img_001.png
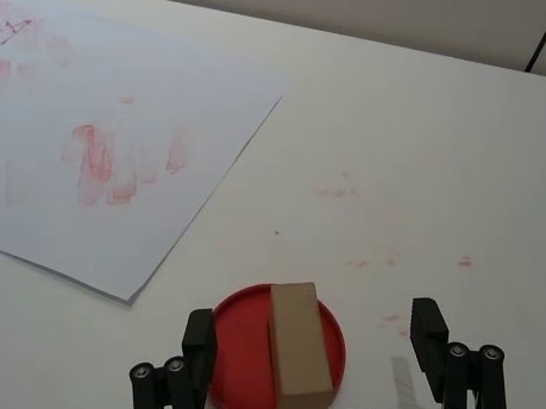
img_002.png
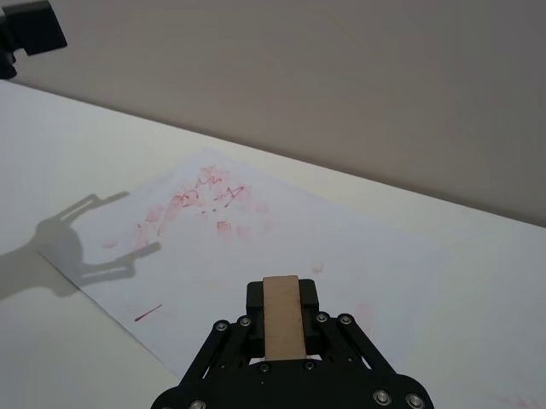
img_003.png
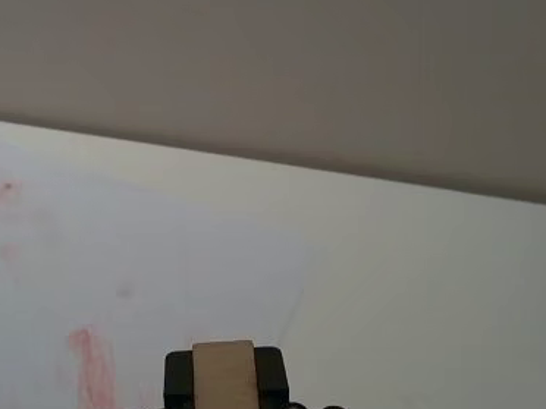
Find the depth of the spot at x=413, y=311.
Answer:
33.1 cm.
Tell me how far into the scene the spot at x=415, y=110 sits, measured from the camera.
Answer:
38.3 cm.
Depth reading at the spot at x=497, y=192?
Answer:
41.6 cm.
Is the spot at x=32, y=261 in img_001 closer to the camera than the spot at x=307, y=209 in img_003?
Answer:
Yes.
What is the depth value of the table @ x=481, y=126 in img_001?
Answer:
34.0 cm.
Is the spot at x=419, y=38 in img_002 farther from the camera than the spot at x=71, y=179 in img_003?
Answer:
No.
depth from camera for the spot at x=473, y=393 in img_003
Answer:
29.3 cm.
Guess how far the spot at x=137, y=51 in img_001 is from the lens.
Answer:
36.4 cm.
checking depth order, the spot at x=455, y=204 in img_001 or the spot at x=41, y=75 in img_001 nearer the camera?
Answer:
The spot at x=455, y=204 in img_001.
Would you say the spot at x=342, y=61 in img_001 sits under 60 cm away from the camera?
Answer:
Yes.
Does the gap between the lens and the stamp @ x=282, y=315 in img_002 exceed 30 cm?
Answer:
No.
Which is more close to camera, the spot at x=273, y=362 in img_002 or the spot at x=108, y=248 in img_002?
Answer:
The spot at x=273, y=362 in img_002.
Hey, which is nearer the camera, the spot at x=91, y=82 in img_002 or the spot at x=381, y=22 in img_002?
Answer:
The spot at x=381, y=22 in img_002.
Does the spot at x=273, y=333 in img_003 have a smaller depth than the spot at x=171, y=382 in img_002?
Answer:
No.
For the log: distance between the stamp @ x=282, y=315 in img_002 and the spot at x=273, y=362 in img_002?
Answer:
3.9 cm.
